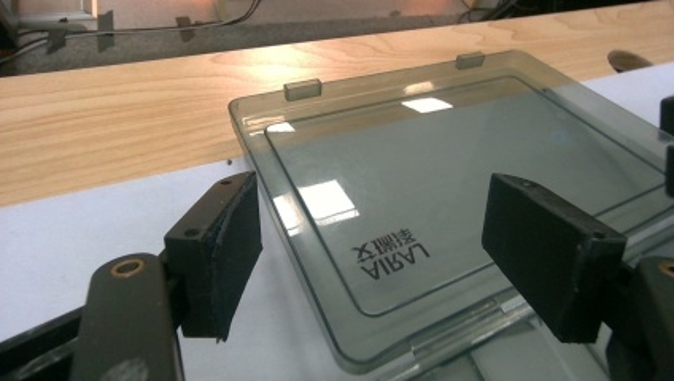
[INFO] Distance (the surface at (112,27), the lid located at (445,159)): 1.44 metres
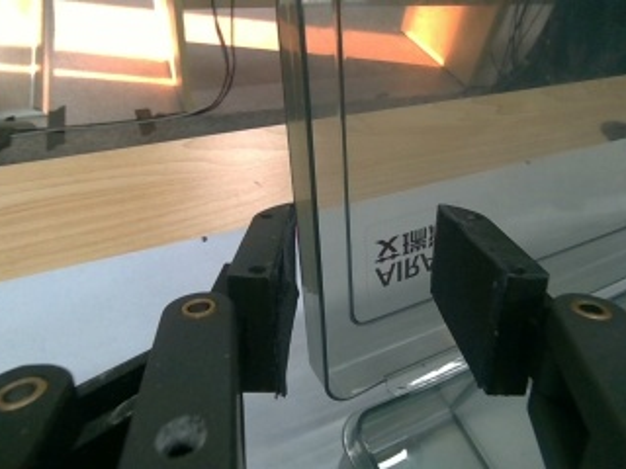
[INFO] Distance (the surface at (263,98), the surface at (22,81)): 0.79 metres
